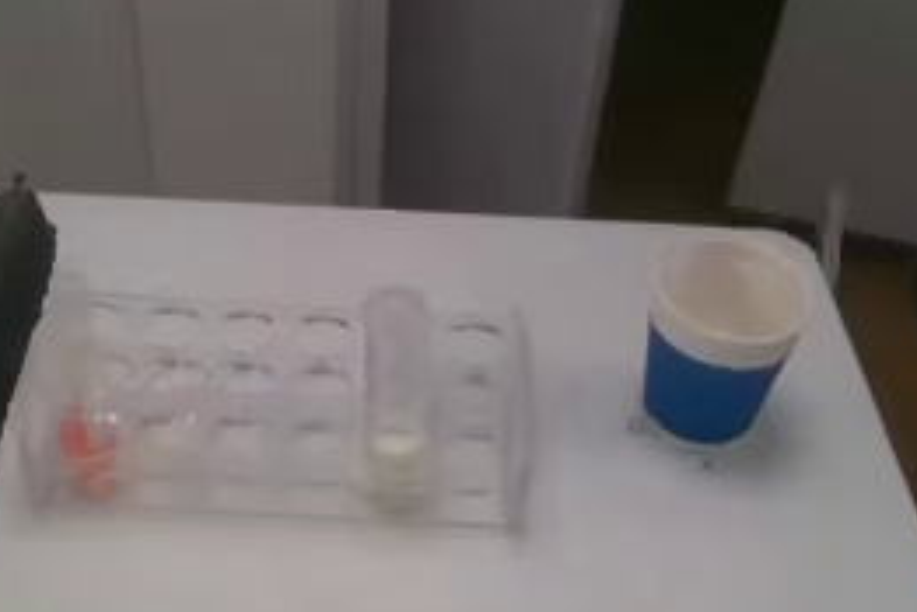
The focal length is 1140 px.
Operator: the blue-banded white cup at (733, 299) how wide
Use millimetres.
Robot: I'd put it at 65 mm.
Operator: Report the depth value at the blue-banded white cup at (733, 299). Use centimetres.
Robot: Depth: 55.1 cm.
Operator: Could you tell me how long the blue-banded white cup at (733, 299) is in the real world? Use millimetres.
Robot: Estimated 102 mm.
